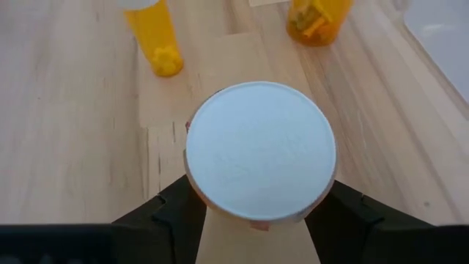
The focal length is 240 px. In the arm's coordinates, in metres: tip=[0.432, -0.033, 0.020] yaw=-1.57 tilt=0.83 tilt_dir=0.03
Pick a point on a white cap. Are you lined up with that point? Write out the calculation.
White cap: pixel (261, 143)
Where the gripper would land, going straight down: (256, 174)
Offset right in the picture ~ -0.001 m
Offset up in the picture ~ -0.004 m
Picture right, in the arm's axes = (cos(yaw), sin(yaw)) = (cos(-1.57), sin(-1.57)) = (0.001, -1.000)
Picture up, in the arm's axes = (-sin(yaw), cos(yaw)) = (1.000, 0.001)
Move = offset right * picture right + offset up * picture up = -0.001 * (0.001, -1.000) + (-0.004) * (1.000, 0.001) = (-0.004, 0.001) m
Target = tip + move = (0.432, -0.033) + (-0.004, 0.001) = (0.428, -0.032) m
Length of the move = sqrt((-0.004)**2 + 0.001**2) = 0.004 m
Lined up (within 0.02 m)? 0.004 < 0.02, so yes
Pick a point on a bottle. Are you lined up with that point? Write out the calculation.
Bottle: pixel (316, 15)
Where the gripper would land, going straight down: (256, 174)
Offset right in the picture ~ 0.044 m
Offset up in the picture ~ 0.105 m
Picture right, in the arm's axes = (cos(yaw), sin(yaw)) = (cos(-1.57), sin(-1.57)) = (0.001, -1.000)
Picture up, in the arm's axes = (-sin(yaw), cos(yaw)) = (1.000, 0.001)
Move = offset right * picture right + offset up * picture up = 0.044 * (0.001, -1.000) + 0.105 * (1.000, 0.001) = (0.105, -0.044) m
Target = tip + move = (0.432, -0.033) + (0.105, -0.044) = (0.537, -0.077) m
Length of the move = sqrt(0.105**2 + (-0.044)**2) = 0.114 m
Lined up (within 0.02 m)? 0.114 >= 0.02, so no
